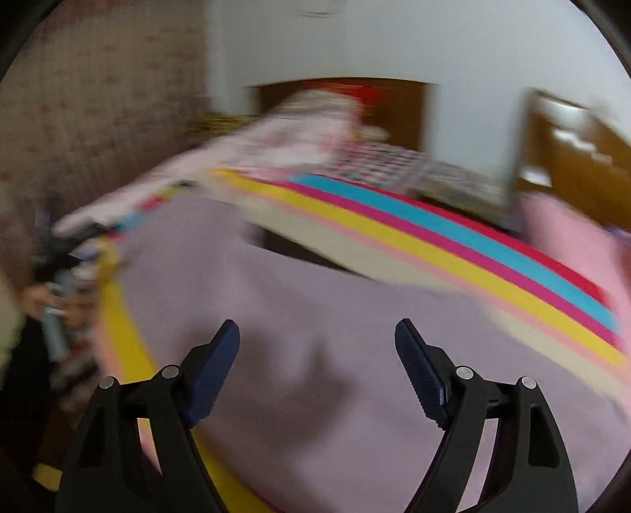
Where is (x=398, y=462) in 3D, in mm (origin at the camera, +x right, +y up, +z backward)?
(60, -147, -126)

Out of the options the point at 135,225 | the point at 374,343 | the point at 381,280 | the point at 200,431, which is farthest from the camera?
the point at 135,225

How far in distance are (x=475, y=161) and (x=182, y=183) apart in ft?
4.93

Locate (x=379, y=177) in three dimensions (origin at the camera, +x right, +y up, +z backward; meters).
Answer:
(0.274, 0.369, -1.000)

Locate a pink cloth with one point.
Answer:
(572, 245)

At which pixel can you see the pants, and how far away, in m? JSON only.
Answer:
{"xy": [316, 300], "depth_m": 0.249}

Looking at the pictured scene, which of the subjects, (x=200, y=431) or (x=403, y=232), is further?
(x=403, y=232)

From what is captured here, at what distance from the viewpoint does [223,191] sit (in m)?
0.47

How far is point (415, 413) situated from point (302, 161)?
3.336 feet

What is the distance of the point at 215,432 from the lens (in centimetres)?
14.9

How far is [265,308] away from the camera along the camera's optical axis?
242 mm

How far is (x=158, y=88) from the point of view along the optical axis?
1.31 meters

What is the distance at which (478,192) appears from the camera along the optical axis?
965 millimetres

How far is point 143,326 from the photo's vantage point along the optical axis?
0.753 ft

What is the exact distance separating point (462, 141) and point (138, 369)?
165.4 centimetres

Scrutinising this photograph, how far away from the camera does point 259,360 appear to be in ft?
0.65

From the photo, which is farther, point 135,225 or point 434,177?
point 434,177

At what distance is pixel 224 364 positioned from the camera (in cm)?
8.7

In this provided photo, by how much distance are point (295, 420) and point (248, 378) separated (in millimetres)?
55
